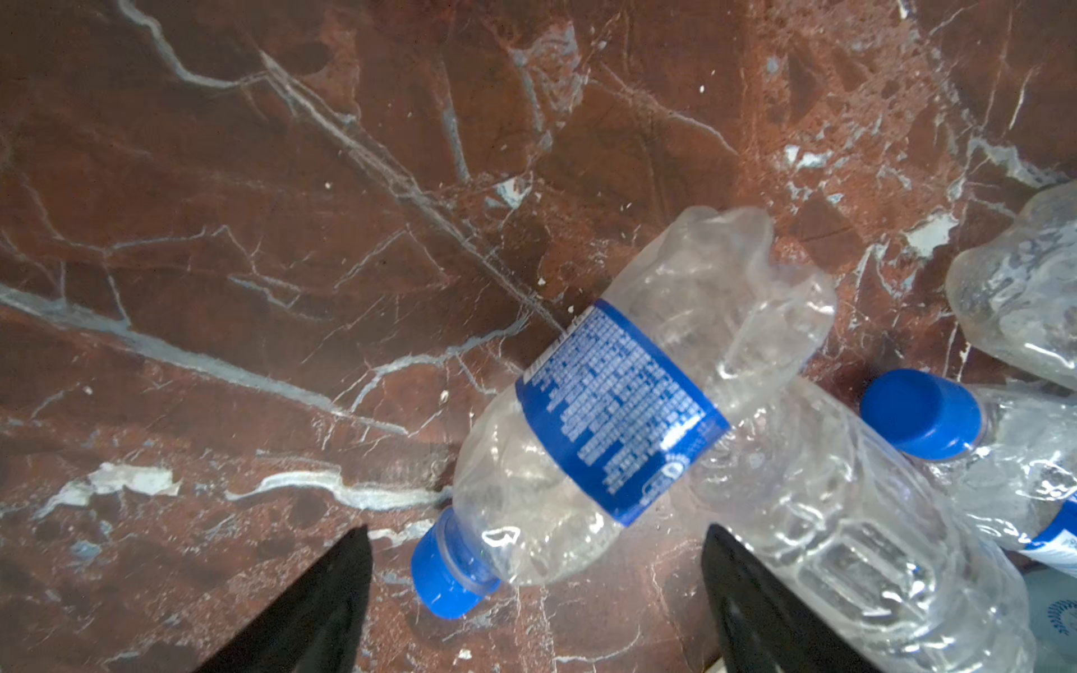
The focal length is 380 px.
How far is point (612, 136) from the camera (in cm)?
13.9
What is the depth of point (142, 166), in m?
0.130
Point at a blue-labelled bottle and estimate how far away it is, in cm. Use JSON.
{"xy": [708, 323], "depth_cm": 9.8}
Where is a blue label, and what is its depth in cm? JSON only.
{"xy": [618, 414], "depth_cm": 10.3}
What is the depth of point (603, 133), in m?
0.139
